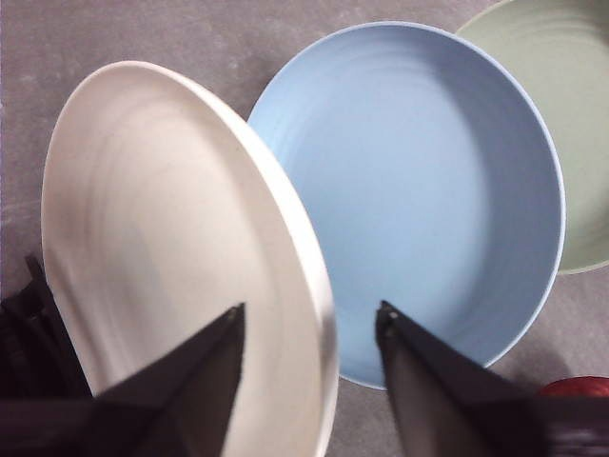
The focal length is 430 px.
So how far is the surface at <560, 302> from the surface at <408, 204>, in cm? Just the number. 23.7
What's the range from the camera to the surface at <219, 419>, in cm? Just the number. 10.6
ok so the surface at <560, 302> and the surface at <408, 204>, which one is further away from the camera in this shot surface at <560, 302>
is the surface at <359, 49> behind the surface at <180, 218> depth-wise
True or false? true
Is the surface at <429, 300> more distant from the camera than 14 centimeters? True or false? true
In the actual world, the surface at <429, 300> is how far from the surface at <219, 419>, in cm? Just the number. 16.4
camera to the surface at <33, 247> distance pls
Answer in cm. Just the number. 28.7
